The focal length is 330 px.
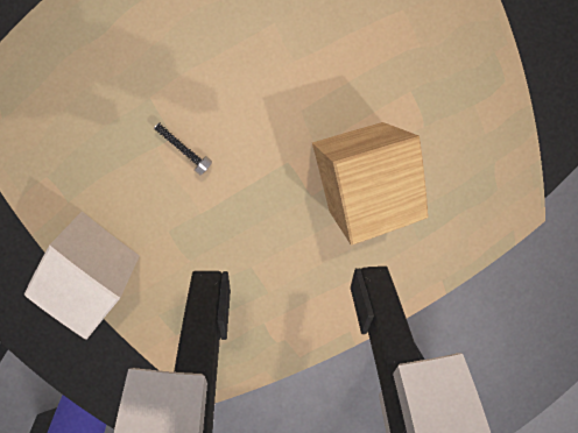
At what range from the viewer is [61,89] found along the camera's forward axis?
0.514 ft

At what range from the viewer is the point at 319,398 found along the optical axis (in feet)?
5.001

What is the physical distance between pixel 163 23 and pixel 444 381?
20.6cm

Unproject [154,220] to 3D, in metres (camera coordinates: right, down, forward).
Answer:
(-0.087, 0.003, 0.202)

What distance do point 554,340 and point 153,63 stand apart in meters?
2.939

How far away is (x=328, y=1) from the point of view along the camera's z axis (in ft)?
0.534

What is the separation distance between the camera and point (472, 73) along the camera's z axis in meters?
0.193

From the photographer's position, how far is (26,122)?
0.159 m

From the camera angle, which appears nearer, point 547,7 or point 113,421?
point 547,7

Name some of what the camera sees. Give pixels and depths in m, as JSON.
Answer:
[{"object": "block", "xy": [82, 275], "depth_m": 0.155}, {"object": "bolt", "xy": [184, 150], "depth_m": 0.179}, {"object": "cube", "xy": [373, 179], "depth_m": 0.161}]

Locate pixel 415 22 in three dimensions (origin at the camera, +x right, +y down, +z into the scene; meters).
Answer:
(0.083, -0.121, 0.174)

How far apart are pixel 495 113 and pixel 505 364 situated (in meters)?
2.361

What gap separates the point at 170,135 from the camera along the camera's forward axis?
17.5 centimetres

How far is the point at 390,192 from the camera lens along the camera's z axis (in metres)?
0.165

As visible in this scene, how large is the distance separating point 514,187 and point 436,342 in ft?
5.000

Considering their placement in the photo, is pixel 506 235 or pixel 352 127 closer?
pixel 352 127

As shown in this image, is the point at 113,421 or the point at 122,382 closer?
the point at 122,382

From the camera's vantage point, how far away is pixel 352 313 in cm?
26.1
